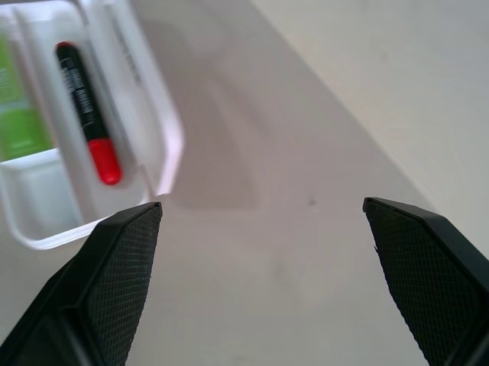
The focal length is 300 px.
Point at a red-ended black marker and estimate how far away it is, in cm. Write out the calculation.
Pixel: (75, 75)
Endpoints: (78, 117), (99, 109)
Span in pixels = sqrt((99 - 78)^2 + (117 - 109)^2) = 22 px
True span ≈ 1.6 cm
Distance from the camera = focal length * true span / span in pixels = 300 * 1.6 / 22 = 21.8 cm
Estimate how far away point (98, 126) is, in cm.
22.2
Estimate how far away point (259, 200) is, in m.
0.26
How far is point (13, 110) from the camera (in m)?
0.21
